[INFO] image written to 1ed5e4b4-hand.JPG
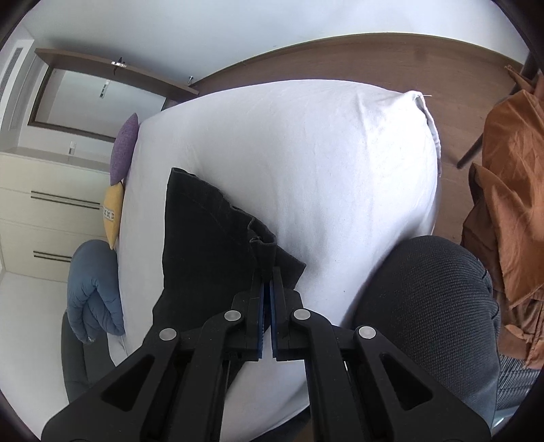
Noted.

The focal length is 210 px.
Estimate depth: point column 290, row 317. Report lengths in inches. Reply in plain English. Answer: About 3.1 inches from the camera.
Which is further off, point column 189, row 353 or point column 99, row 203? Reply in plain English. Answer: That's point column 99, row 203.
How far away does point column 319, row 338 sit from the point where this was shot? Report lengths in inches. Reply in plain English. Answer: 2.6 inches from the camera.
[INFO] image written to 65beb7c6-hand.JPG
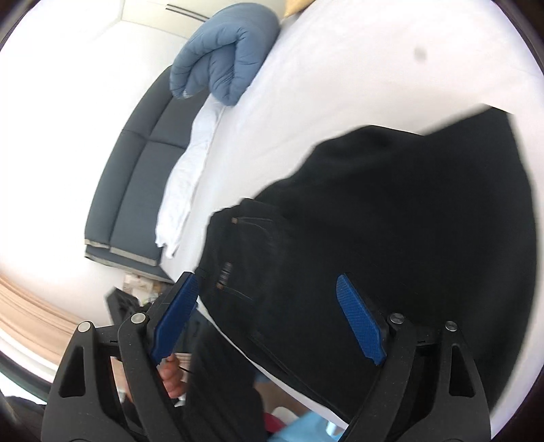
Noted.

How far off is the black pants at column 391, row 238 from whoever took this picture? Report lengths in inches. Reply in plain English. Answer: 5.9 inches from the camera.
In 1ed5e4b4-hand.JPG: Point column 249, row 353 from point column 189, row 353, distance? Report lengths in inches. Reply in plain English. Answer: Somewhere around 0.9 inches.
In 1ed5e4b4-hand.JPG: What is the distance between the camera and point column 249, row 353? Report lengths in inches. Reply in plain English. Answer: Maybe 2.7 inches.
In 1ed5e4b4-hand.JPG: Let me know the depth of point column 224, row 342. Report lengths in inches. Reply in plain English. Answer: That's 2.6 inches.
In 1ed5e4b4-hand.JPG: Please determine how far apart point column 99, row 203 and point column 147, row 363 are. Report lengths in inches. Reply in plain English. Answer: Approximately 132.8 inches.
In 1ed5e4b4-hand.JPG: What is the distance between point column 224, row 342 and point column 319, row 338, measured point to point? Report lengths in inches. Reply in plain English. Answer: That's roughly 1.4 inches.
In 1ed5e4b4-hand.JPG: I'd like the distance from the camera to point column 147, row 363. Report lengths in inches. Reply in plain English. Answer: I'd say 2.1 inches.
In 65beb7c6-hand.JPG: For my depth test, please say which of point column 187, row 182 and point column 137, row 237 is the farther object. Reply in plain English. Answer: Point column 137, row 237, by depth.
